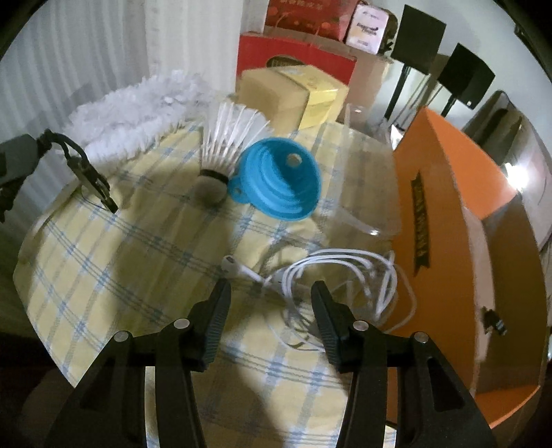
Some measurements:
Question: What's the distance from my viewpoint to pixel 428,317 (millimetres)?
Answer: 85 mm.

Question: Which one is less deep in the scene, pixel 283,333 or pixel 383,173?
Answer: Pixel 283,333.

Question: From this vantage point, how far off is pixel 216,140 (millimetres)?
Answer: 156 mm.

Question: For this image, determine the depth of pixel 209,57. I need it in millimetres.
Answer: 332 mm.

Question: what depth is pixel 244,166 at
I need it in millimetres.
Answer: 154 mm.

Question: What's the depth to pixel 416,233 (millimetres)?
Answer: 132 mm.

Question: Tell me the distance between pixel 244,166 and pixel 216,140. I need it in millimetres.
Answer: 34 mm.

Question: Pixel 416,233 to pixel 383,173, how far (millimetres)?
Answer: 123 mm.

